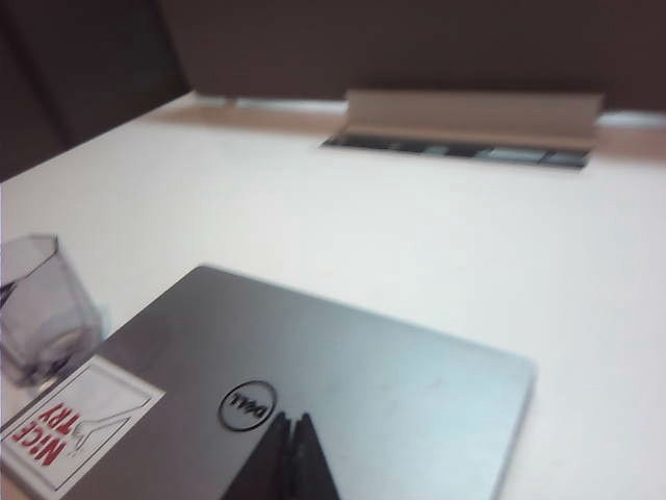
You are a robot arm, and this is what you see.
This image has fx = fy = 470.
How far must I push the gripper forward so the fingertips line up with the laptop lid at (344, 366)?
182 millimetres
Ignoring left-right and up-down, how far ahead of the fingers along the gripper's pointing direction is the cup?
225 millimetres
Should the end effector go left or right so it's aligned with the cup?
left
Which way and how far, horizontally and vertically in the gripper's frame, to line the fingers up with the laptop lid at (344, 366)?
right 9 millimetres, then down 167 millimetres
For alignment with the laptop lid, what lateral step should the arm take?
right 9 millimetres
